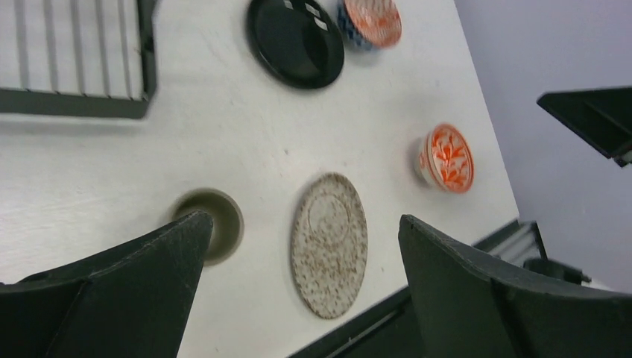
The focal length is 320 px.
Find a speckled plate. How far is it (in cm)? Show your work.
Location: (330, 242)
Edges: (329, 173), (329, 318)
Size in the image = 318 - 173 = 145 px
Real size: about 17.5 cm
Depth = focal length * real size / size in the image = 320 * 17.5 / 145 = 38.6 cm
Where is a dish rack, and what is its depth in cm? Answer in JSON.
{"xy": [77, 51], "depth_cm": 28.2}
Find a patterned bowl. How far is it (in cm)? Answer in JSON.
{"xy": [444, 142], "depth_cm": 54.4}
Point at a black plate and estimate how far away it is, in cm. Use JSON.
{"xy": [295, 39], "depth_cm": 43.1}
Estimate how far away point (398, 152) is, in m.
0.52
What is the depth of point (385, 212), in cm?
47.7
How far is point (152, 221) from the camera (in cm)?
29.5
